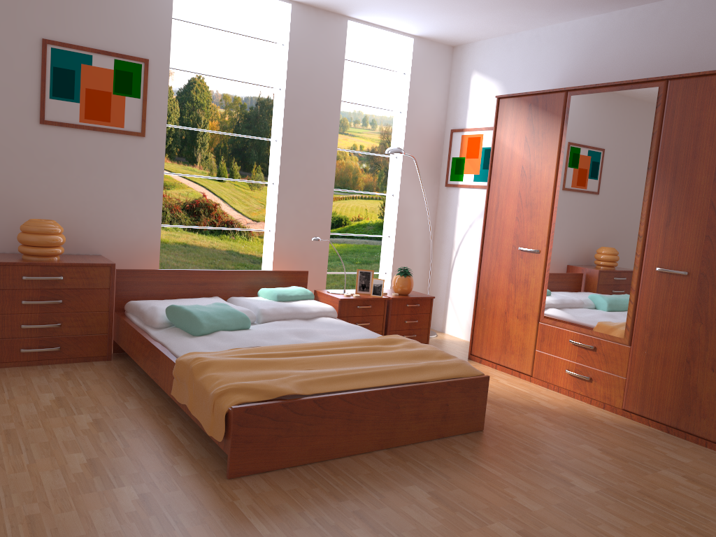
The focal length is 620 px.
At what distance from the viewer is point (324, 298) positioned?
464 cm

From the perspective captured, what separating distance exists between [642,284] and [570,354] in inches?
26.9

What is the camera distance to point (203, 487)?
2.38 meters

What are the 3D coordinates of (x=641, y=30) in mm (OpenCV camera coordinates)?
(1886, -1584, 4126)

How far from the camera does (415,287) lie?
19.0 ft

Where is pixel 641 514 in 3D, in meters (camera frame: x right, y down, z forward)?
(1.14, 0.98, 2.48)

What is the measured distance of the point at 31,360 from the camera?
12.0 feet

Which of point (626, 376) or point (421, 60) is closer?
point (626, 376)

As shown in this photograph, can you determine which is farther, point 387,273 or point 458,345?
point 387,273

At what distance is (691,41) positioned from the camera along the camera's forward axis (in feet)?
12.6

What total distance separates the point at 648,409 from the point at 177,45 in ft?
17.7

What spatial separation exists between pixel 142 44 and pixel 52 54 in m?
0.57

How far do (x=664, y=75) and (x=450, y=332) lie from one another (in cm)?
270

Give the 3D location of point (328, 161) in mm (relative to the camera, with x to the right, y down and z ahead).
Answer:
(-237, -872, 5072)

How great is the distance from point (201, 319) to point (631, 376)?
2529mm

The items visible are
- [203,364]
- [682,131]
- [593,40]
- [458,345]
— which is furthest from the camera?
[458,345]

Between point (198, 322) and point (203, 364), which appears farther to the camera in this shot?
point (198, 322)

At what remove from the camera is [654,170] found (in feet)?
11.7

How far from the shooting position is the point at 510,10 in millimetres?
4465

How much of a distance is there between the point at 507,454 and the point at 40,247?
288 centimetres

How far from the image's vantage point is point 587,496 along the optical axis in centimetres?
261

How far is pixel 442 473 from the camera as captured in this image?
2696 mm

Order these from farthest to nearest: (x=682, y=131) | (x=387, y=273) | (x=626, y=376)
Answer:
1. (x=387, y=273)
2. (x=626, y=376)
3. (x=682, y=131)
